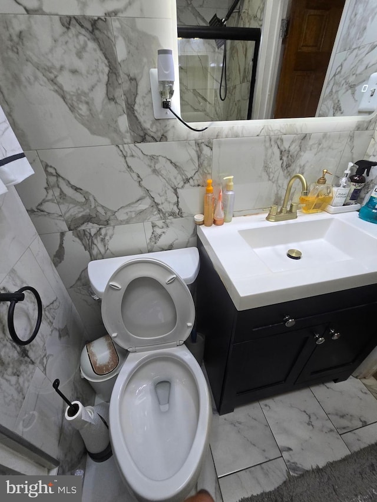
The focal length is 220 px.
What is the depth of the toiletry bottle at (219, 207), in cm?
99.6
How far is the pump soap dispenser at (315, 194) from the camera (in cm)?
109.1
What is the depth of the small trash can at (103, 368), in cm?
102.7
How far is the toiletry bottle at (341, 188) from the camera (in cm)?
105.8
